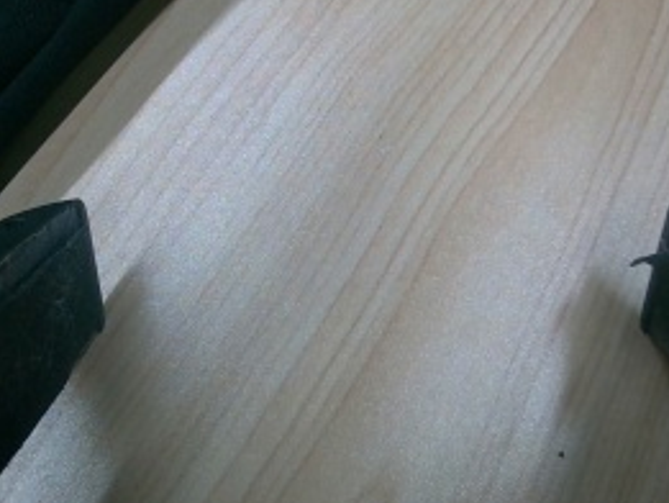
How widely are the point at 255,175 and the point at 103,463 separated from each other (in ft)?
0.181

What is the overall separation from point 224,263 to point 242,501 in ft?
0.129

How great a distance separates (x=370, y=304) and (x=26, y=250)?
0.178 ft

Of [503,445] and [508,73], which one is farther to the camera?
[508,73]

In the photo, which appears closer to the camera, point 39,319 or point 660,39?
point 39,319

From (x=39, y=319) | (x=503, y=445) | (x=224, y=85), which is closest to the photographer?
(x=39, y=319)

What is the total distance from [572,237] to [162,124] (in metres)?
0.082

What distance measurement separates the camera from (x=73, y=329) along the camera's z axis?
0.078 meters

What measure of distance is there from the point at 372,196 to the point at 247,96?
1.32 inches

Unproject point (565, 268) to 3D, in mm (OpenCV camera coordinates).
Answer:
(42, 3, 101)

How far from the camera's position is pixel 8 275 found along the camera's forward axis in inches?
2.56

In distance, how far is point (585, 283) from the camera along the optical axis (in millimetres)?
100

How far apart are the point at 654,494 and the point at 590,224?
0.046m

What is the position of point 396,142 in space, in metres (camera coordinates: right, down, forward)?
(0.012, -0.022, 0.109)

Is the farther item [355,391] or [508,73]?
[508,73]

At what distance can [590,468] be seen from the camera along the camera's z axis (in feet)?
0.293

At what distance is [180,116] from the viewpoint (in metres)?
0.111

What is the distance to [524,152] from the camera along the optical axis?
0.109m

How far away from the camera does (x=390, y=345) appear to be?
96mm

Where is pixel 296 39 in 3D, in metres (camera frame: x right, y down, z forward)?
(-0.008, -0.045, 0.118)

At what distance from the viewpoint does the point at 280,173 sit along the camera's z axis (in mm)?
107

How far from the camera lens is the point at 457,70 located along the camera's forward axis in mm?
115

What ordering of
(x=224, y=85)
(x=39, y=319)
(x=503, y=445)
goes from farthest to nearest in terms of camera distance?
(x=224, y=85)
(x=503, y=445)
(x=39, y=319)
